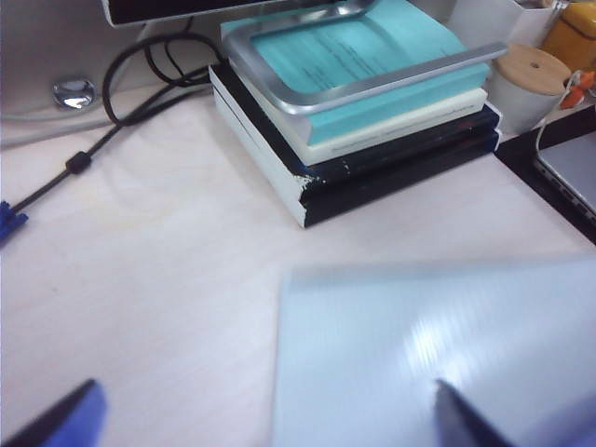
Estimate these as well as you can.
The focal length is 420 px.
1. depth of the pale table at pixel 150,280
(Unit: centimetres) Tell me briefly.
From the lens, the pale table at pixel 150,280 is about 36.8 centimeters away.
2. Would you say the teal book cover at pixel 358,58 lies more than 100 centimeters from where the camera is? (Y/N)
N
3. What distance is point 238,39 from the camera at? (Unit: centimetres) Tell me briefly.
The camera is separated from point 238,39 by 43.2 centimeters.
